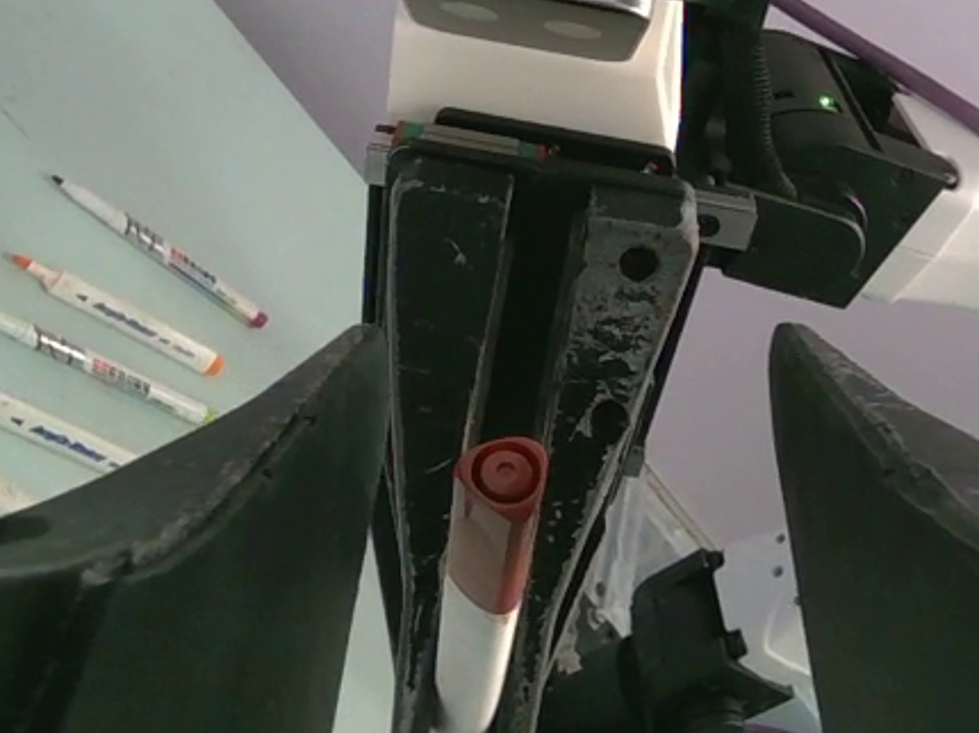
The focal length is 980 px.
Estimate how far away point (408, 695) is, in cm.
18.2
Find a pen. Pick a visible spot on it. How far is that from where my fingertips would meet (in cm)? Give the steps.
Where the fingertips would meet: pixel (578, 342), depth ≈ 14.9 cm
Pen: pixel (135, 233), depth ≈ 51.1 cm
Ahead = object depth − fingertip depth = 51.1 − 14.9 = 36.2 cm
Right of the fingertips ≈ -23.8 cm
Down from the fingertips ≈ -1.4 cm
Total distance = √(ahead² + right² + down²) = √(36.2² + (-23.8)² + (-1.4)²) = 43.3 cm
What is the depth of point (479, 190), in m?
0.18
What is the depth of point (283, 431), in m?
0.10
